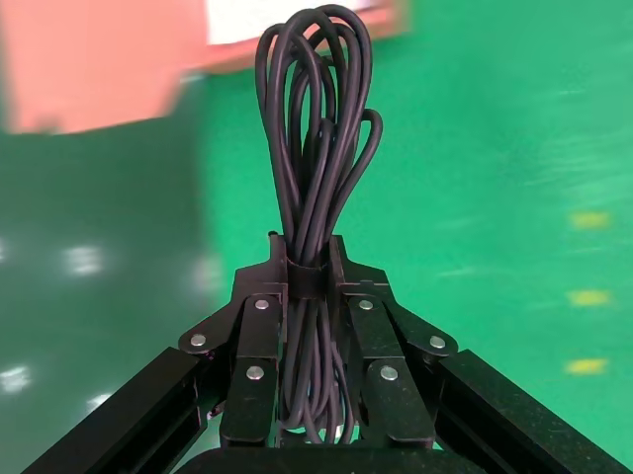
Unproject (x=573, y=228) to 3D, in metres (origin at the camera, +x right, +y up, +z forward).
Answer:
(0.185, 0.006, 0.324)

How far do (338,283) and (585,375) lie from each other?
12.01 inches

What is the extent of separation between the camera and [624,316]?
1.070 feet

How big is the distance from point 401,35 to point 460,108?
72 mm

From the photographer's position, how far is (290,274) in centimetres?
15.3

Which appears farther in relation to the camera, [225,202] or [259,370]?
[225,202]

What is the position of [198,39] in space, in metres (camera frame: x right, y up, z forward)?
(-0.109, 0.182, 0.388)

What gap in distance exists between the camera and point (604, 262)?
1.057 ft

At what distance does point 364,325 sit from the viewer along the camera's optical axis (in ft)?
0.371

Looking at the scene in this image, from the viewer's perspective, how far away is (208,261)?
0.446m

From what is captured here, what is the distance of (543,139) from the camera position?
0.317 m

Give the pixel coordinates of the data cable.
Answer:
(314, 149)

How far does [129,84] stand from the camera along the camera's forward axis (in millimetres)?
421

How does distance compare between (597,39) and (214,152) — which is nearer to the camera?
(597,39)

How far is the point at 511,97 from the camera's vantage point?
0.318m

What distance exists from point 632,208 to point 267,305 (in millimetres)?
298

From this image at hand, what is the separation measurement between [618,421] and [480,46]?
0.302m

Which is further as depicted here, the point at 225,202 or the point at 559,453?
the point at 225,202
